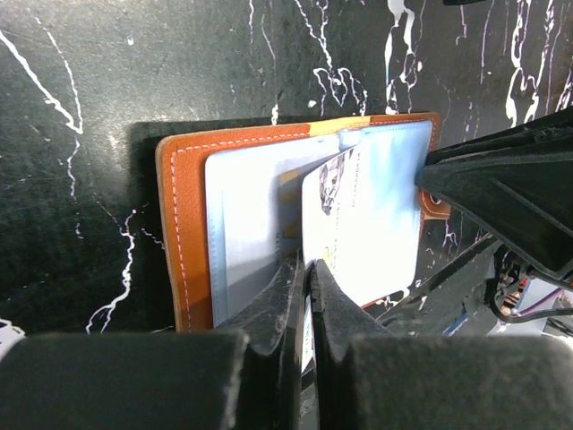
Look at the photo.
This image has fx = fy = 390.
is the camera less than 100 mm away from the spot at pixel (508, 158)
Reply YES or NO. NO
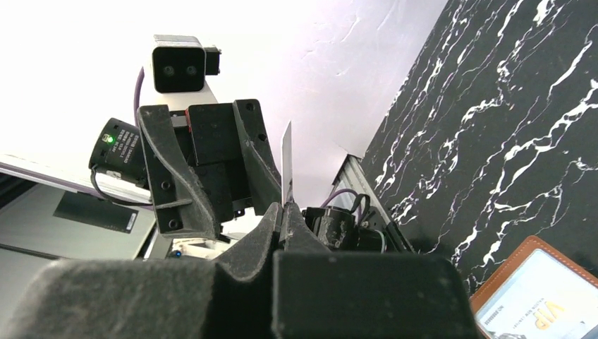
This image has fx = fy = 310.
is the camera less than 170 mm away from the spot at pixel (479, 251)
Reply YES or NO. NO
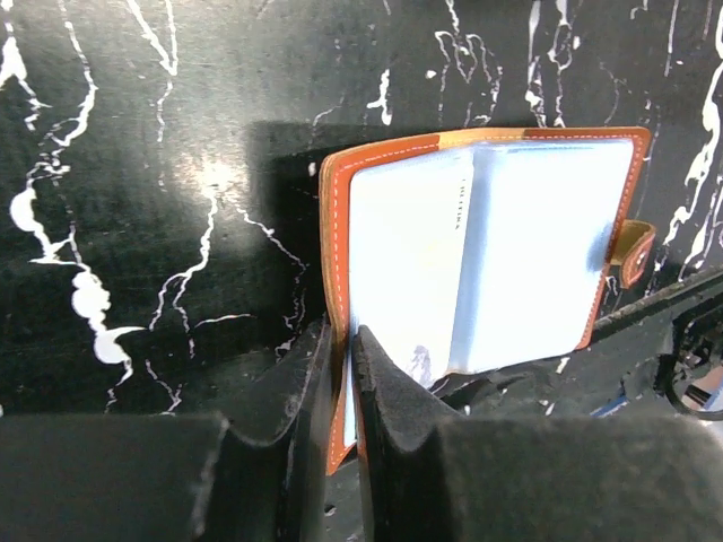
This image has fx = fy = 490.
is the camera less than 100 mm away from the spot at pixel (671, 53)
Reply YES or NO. NO
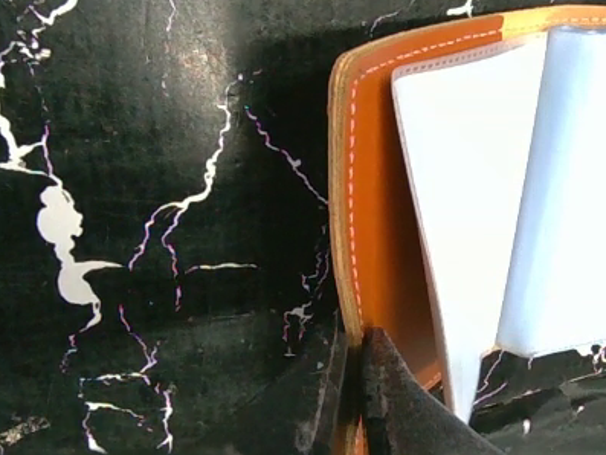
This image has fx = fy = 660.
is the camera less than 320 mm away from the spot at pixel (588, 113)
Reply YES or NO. YES
